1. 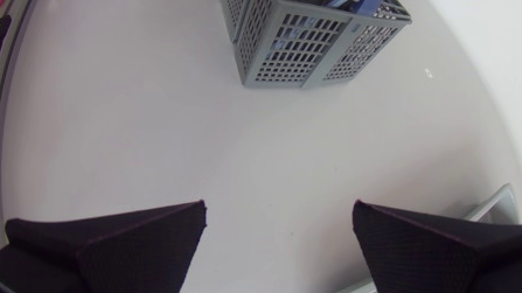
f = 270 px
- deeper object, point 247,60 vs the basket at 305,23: Point 247,60
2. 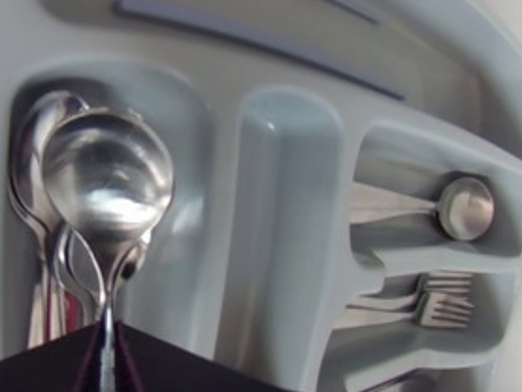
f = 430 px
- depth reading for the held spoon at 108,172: 10.1 centimetres
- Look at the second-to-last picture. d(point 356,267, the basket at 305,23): 22.6 centimetres
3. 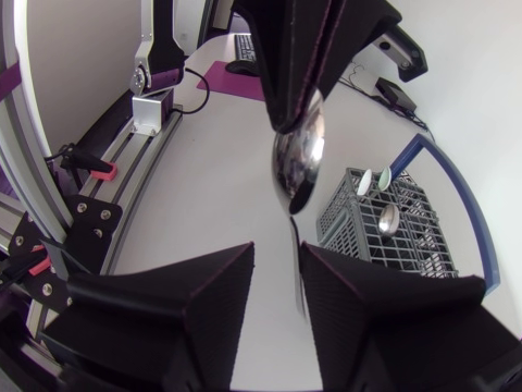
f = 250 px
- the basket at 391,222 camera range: 23.6 centimetres
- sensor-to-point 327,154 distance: 53.8 centimetres
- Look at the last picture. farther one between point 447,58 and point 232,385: Point 447,58
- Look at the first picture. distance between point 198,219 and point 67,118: 19.9 centimetres
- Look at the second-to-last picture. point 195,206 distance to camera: 12.7 centimetres
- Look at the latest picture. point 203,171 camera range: 41.6 centimetres
